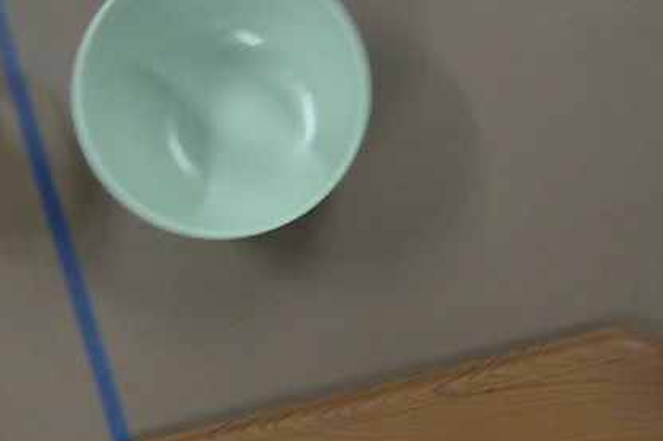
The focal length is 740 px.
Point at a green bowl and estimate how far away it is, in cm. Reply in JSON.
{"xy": [220, 101], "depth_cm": 38.2}
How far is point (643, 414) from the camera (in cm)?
34.8
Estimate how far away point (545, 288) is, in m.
0.367
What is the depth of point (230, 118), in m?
0.382
